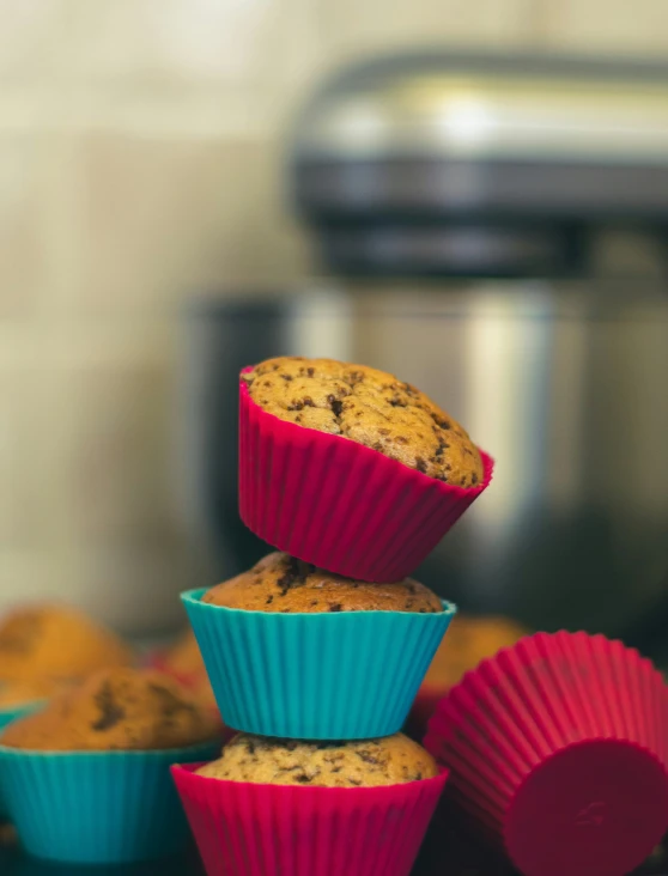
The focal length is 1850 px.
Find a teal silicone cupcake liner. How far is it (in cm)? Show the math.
Position in the image: (315, 667)
Endpoints: (205, 662), (425, 671)
Apparent size = √((425 - 205)² + (671 - 662)²) = 220 px
Actual size ≈ 5.7 cm
Distance = focal length · actual size / apparent size = 1850 · 5.7 / 220 = 47.9 cm
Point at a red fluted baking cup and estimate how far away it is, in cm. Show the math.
Position in the image: (340, 498)
Endpoints: (240, 460), (441, 536)
Apparent size = √((441 - 240)² + (536 - 460)²) = 215 px
Actual size ≈ 5.5 cm
Distance = focal length · actual size / apparent size = 1850 · 5.5 / 215 = 47.3 cm
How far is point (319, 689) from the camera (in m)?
0.475
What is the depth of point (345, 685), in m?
0.476
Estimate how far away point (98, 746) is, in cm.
51.6
